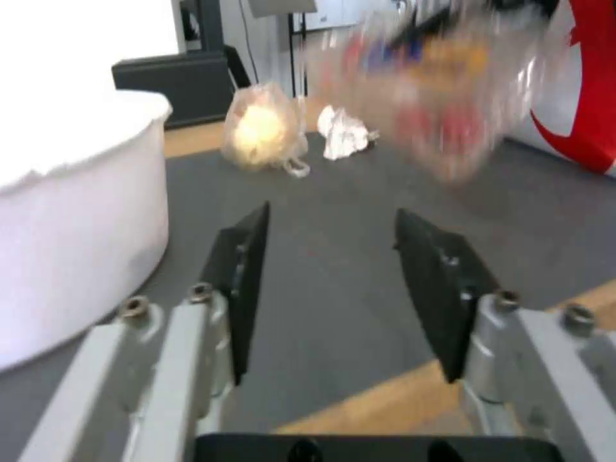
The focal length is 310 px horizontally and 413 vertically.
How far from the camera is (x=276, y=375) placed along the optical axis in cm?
17.6

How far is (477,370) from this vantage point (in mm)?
83

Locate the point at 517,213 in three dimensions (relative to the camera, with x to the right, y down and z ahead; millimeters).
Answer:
(195, -13, 288)

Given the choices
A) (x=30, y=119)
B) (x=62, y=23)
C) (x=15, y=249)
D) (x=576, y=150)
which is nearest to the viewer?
(x=15, y=249)

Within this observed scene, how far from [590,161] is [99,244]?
0.467 metres

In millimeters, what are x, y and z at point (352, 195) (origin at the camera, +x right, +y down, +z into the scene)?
(49, -30, 337)

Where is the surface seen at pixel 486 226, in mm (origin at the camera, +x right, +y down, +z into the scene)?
(160, -4, 276)

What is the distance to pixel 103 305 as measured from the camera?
0.205 metres

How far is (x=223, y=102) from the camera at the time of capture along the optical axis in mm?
615

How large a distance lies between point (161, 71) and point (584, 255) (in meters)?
0.625

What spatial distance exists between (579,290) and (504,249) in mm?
51

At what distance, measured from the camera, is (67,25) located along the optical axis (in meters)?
0.610

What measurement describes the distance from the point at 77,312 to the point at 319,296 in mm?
154

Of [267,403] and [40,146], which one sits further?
[40,146]

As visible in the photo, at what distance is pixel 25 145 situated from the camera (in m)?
0.298

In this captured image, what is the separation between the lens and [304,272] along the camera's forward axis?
24.2cm

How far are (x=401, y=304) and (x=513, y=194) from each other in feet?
0.637

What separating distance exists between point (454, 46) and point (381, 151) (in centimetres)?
20.2

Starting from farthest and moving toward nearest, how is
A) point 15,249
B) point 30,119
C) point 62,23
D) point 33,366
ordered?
point 62,23 > point 30,119 > point 33,366 > point 15,249

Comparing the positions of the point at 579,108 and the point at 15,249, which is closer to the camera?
the point at 15,249

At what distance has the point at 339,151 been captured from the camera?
420mm

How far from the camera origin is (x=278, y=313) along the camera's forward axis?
211 mm

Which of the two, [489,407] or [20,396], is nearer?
[489,407]
